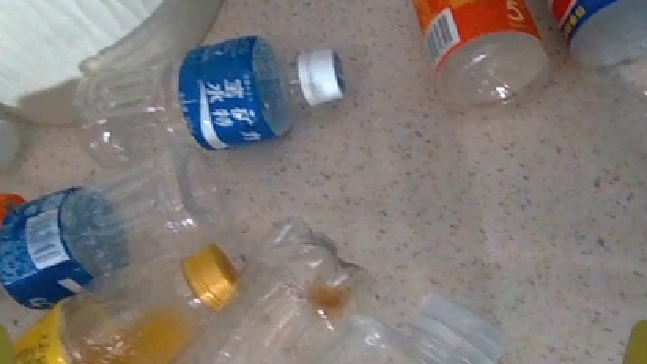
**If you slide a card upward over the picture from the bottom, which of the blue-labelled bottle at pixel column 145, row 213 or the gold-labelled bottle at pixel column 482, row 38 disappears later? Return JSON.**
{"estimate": "the gold-labelled bottle"}

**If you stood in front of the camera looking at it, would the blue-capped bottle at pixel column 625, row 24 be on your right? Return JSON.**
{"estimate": "no"}

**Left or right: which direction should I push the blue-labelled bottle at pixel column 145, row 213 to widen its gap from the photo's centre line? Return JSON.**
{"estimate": "left"}

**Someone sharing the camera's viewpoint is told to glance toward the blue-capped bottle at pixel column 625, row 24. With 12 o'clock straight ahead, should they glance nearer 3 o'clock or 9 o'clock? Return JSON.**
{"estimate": "3 o'clock"}

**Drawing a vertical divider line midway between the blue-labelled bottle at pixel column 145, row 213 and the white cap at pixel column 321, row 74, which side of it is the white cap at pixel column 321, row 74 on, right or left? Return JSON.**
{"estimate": "right"}

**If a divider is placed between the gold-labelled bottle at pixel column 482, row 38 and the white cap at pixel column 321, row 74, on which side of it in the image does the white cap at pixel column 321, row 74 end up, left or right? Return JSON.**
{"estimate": "left"}

